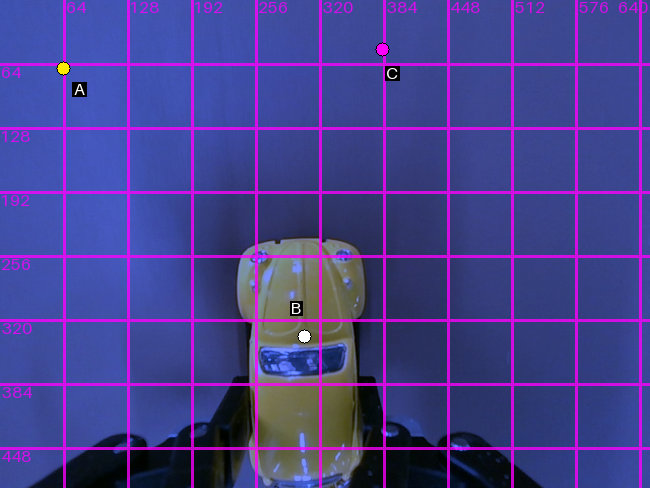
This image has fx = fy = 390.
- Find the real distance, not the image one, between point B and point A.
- ~122 millimetres
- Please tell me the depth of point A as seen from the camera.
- ~133 millimetres
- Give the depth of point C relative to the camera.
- ~152 millimetres
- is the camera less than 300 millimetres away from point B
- Yes
